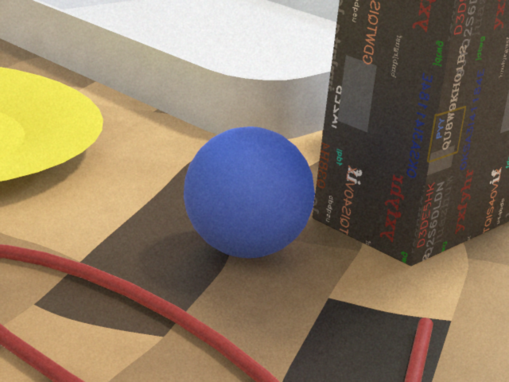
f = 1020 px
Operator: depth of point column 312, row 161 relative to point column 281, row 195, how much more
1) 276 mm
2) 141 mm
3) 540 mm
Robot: 2) 141 mm
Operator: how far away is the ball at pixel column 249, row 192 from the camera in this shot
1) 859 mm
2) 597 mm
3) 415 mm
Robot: 3) 415 mm
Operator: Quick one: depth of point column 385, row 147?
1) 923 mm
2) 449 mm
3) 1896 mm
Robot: 2) 449 mm
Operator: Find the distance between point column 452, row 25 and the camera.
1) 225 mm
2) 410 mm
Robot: 2) 410 mm
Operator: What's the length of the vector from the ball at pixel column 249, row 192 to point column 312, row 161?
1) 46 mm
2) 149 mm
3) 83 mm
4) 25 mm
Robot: 2) 149 mm
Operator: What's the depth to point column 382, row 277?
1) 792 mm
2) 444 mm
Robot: 2) 444 mm
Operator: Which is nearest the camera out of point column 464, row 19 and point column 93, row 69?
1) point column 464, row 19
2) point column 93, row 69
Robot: 1) point column 464, row 19
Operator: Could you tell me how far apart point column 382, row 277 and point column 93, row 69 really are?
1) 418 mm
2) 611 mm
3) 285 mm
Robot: 3) 285 mm
